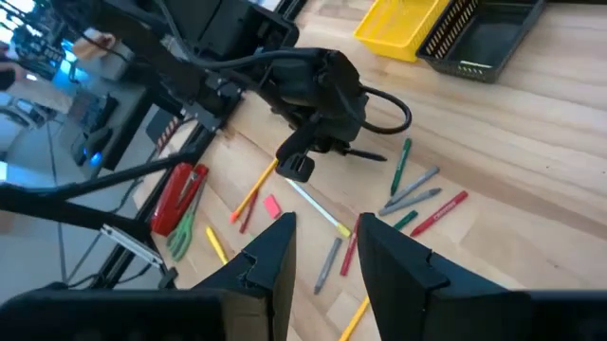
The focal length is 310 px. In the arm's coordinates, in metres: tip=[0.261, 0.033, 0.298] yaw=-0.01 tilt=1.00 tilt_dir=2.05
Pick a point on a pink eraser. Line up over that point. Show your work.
Pink eraser: pixel (272, 208)
Going straight down, the gripper lands at: (480, 295)
Offset right in the picture ≈ -0.295 m
Offset up in the picture ≈ 0.162 m
Picture right, in the arm's axes = (cos(yaw), sin(yaw)) = (cos(-0.01), sin(-0.01)) = (1.000, -0.010)
Picture up, in the arm's axes = (-sin(yaw), cos(yaw)) = (0.010, 1.000)
Move = offset right · picture right + offset up · picture up = -0.295 · (1.000, -0.010) + 0.162 · (0.010, 1.000) = (-0.293, 0.165) m
Goal = tip + move = (0.261, 0.033) + (-0.293, 0.165) = (-0.032, 0.198) m
Length of the move = √((-0.293)² + 0.165²) = 0.336 m
Lined up already (within 0.02 m)? 0.336 ≥ 0.02, so no
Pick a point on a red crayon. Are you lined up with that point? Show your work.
Red crayon: pixel (462, 195)
Going straight down, the gripper lands at: (480, 295)
Offset right in the picture ≈ 0.008 m, after correcting for the viewing angle (in raw pixels, the point is left of the landing spot)
Offset up in the picture ≈ 0.115 m
Picture right, in the arm's axes = (cos(yaw), sin(yaw)) = (cos(-0.01), sin(-0.01)) = (1.000, -0.010)
Picture up, in the arm's axes = (-sin(yaw), cos(yaw)) = (0.010, 1.000)
Move = offset right · picture right + offset up · picture up = 0.008 · (1.000, -0.010) + 0.115 · (0.010, 1.000) = (0.009, 0.115) m
Goal = tip + move = (0.261, 0.033) + (0.009, 0.115) = (0.270, 0.148) m
Length of the move = √(0.009² + 0.115²) = 0.115 m
Lined up (within 0.02 m)? 0.115 ≥ 0.02, so no
